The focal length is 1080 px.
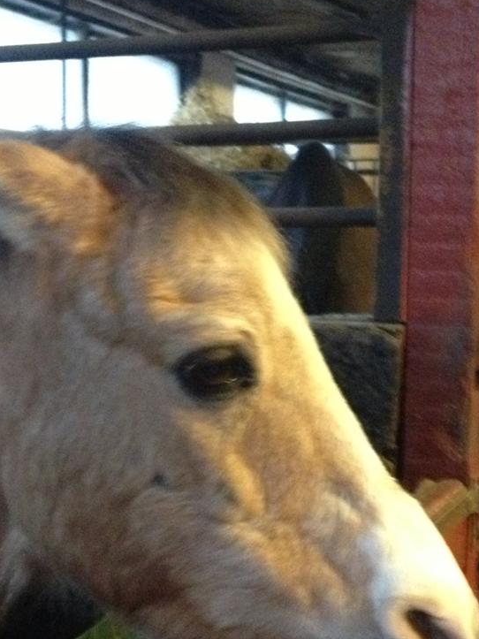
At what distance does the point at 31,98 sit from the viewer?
691cm

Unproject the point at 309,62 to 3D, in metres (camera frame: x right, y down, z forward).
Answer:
(0.68, -2.50, 10.60)

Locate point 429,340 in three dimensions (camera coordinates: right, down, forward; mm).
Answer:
(326, 37, 1848)

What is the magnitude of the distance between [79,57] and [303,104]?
9542 millimetres

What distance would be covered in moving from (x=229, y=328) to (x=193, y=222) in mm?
157

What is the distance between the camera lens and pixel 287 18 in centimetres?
829

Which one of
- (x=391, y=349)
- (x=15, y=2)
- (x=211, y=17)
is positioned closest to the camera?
(x=391, y=349)

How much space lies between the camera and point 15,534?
1322mm

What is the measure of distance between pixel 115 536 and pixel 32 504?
0.37 ft

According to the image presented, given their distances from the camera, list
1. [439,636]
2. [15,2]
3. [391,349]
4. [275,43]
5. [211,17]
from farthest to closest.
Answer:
[211,17], [15,2], [275,43], [391,349], [439,636]

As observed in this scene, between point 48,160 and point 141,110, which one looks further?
point 141,110

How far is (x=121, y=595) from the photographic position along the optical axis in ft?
4.18

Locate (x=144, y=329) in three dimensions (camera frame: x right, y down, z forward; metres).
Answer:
(-0.11, 0.01, 1.24)

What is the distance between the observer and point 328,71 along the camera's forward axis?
11045mm

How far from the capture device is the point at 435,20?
1809 mm

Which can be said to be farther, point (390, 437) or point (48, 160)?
point (390, 437)

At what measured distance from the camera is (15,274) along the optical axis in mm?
1318

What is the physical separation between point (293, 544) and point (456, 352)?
0.75m

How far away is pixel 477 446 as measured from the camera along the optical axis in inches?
72.6

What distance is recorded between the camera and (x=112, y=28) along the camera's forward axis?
744 centimetres

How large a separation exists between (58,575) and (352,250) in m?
2.52

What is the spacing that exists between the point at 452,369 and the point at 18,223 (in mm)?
856

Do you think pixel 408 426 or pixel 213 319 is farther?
pixel 408 426
